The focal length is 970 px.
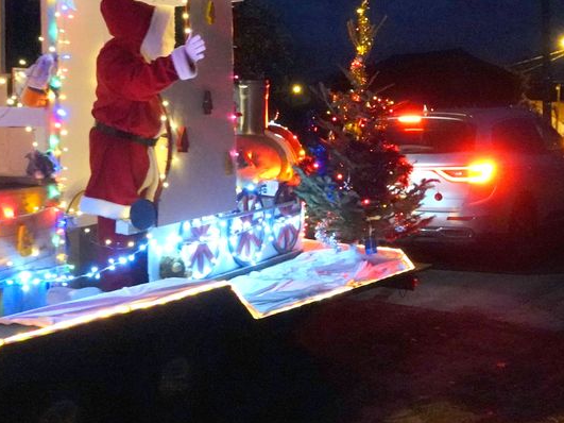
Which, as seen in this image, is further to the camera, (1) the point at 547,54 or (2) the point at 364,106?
(1) the point at 547,54

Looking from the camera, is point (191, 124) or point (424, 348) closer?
point (191, 124)

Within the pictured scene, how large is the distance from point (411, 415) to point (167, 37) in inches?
117

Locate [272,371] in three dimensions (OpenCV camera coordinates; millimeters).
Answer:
(-73, 1178, 7323)

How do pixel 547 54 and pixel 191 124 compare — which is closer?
pixel 191 124

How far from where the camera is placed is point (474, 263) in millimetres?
11792

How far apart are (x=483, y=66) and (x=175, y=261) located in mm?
48336

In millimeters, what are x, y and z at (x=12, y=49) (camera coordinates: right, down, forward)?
(-4285, -2570, 15220)

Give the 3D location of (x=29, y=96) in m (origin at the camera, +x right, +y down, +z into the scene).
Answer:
(-1.70, -0.77, 6.46)

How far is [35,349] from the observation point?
477cm

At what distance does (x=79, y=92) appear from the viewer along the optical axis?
631 centimetres

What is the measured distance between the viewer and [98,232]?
6169 mm

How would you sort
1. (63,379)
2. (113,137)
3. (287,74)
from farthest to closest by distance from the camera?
(287,74) > (113,137) > (63,379)

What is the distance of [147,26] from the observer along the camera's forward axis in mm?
6124

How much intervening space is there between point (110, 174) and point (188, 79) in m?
0.79

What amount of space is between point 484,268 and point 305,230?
9.05 feet

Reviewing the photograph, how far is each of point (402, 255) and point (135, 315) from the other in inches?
150

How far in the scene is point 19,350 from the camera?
4.65m

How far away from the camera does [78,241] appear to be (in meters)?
6.10

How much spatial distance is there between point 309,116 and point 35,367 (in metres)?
6.59

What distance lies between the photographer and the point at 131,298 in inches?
214

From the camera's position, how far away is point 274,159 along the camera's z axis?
315 inches

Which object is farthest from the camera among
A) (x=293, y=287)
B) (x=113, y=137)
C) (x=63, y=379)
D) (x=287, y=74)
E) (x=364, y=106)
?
(x=287, y=74)
